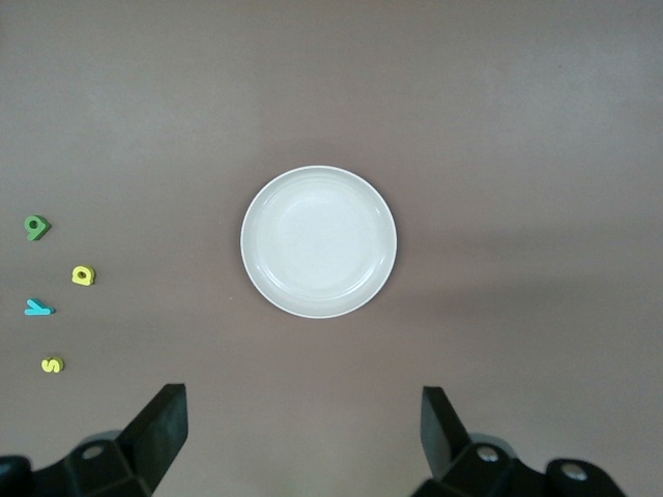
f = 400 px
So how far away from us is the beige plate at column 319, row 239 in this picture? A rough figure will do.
529 mm.
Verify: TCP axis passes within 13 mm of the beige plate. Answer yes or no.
No.
